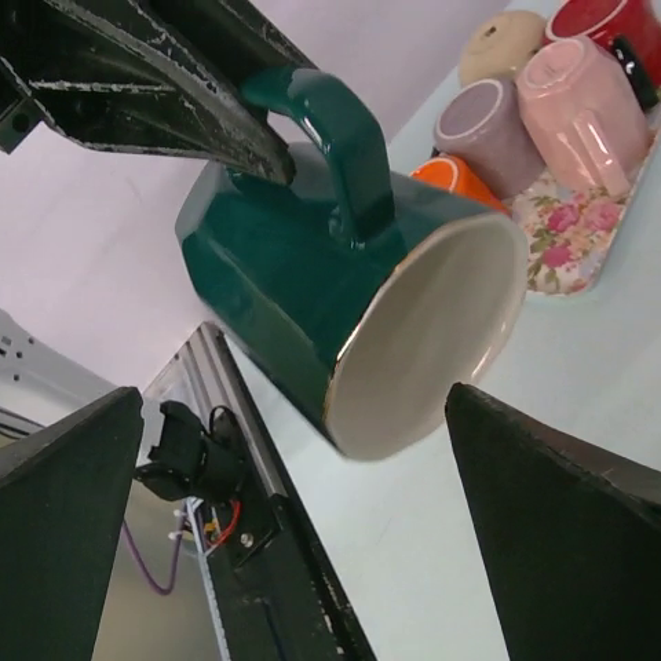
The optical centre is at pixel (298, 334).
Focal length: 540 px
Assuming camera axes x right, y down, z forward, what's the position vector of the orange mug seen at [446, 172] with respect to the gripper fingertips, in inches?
(5.4, -6.5, 13.5)
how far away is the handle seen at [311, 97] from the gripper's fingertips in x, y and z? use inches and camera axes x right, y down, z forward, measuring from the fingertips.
(0.2, -2.7, -1.3)
